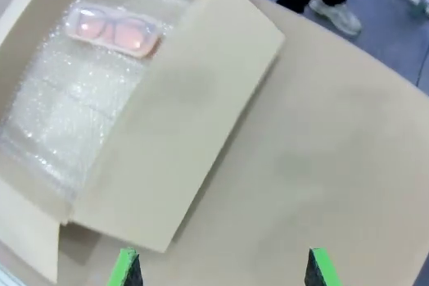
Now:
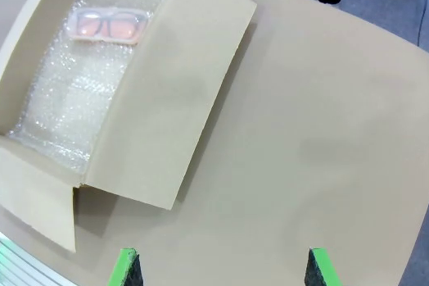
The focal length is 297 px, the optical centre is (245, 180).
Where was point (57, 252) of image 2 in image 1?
[34, 274]
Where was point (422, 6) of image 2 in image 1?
[427, 41]
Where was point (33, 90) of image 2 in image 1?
[20, 90]
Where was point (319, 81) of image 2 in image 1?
[338, 130]
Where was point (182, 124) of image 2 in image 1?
[188, 163]
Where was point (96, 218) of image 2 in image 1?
[79, 246]
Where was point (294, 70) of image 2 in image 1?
[313, 114]
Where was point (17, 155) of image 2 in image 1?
out of view
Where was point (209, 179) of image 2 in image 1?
[209, 223]
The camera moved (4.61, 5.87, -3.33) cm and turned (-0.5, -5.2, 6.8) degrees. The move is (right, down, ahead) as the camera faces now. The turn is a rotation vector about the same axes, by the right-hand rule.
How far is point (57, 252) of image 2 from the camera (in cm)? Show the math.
Same point in image 1: (34, 274)
Lens distortion: too large to triangulate
Estimated depth: about 43.9 cm
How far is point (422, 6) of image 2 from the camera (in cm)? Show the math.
Same point in image 1: (427, 41)
Lens distortion: too large to triangulate
Estimated depth: about 128.2 cm
